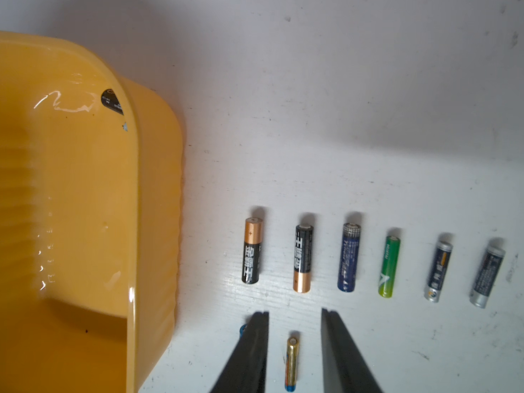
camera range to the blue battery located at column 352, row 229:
17.3 cm
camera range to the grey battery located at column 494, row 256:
16.7 cm
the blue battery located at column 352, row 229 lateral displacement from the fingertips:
right by 4.3 cm
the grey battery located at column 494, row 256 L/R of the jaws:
right
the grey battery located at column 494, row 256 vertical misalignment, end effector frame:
down by 2.7 cm
